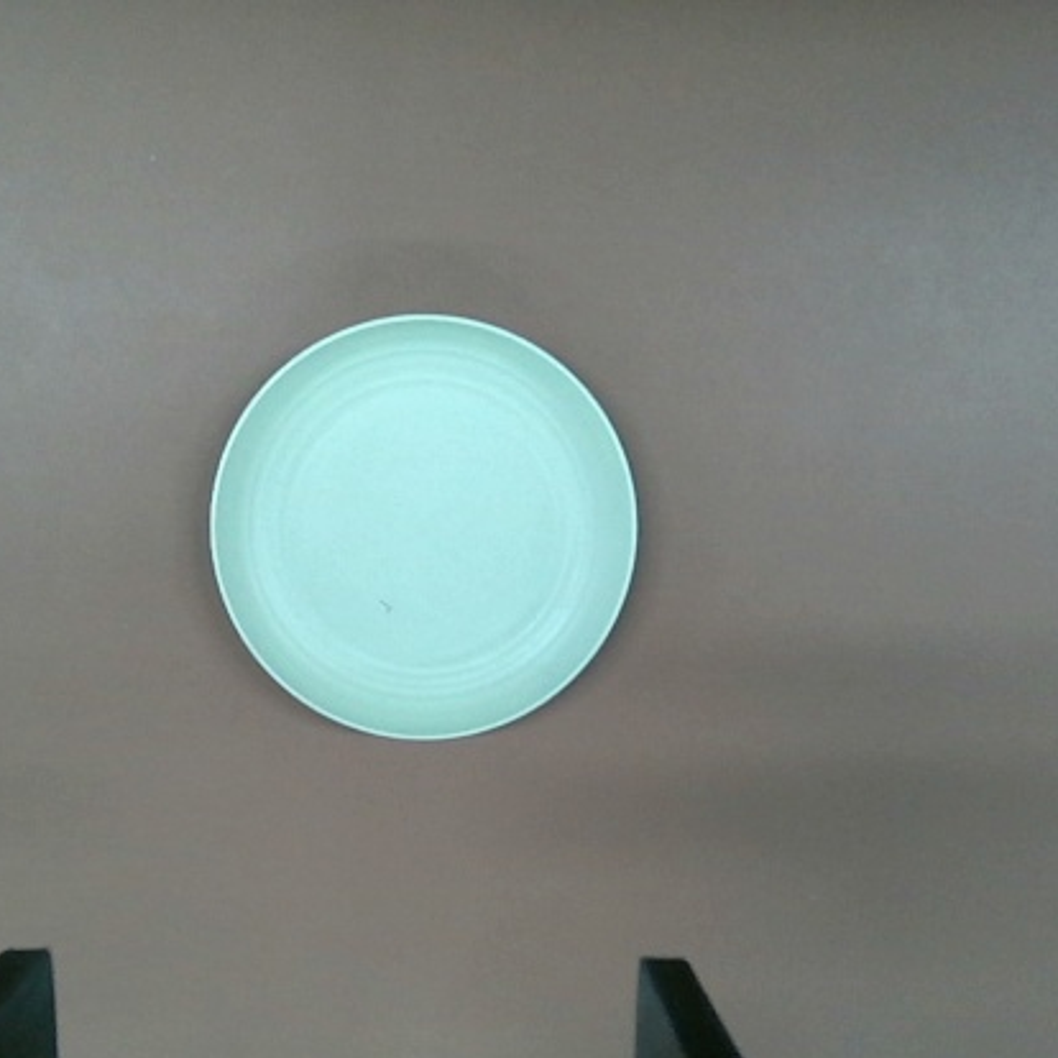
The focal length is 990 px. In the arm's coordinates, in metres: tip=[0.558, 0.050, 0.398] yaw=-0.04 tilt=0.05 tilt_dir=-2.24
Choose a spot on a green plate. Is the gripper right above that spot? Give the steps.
Green plate: pixel (422, 509)
Where the gripper would land: (417, 611)
Error right in the picture: about 0.004 m
Error up in the picture: about 0.056 m
Picture right, in the arm's axes = (cos(yaw), sin(yaw)) = (cos(-0.04), sin(-0.04)) = (0.999, -0.040)
Picture up, in the arm's axes = (-sin(yaw), cos(yaw)) = (0.040, 0.999)
Move = error right * picture right + error up * picture up = 0.004 * (0.999, -0.040) + 0.056 * (0.040, 0.999) = (0.006, 0.056) m
Goal = tip + move = (0.558, 0.050) + (0.006, 0.056) = (0.564, 0.106) m
Distance to move = sqrt(0.006^2 + 0.056^2) = 0.056 m
Lined up (within 0.02 m)? 0.056 >= 0.02, so no
